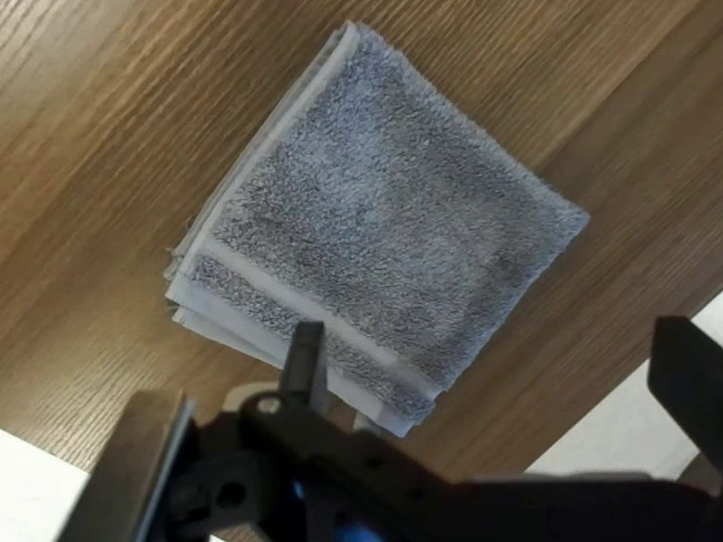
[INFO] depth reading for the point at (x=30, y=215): 12 in
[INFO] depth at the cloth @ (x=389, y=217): 12 in
